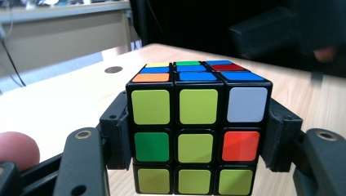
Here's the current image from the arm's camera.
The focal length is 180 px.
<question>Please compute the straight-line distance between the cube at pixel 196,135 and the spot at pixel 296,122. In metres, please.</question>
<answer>Just about 0.040 m.</answer>
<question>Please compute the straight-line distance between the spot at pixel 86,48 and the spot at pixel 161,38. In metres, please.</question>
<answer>Just about 0.674 m.</answer>
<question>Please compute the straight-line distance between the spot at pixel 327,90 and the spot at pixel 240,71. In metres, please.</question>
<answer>Just about 0.394 m.</answer>
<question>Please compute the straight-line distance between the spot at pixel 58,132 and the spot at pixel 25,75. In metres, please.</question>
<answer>Just about 1.348 m.</answer>
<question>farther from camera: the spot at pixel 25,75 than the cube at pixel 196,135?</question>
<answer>Yep</answer>
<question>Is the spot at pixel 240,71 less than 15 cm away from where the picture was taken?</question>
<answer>Yep</answer>
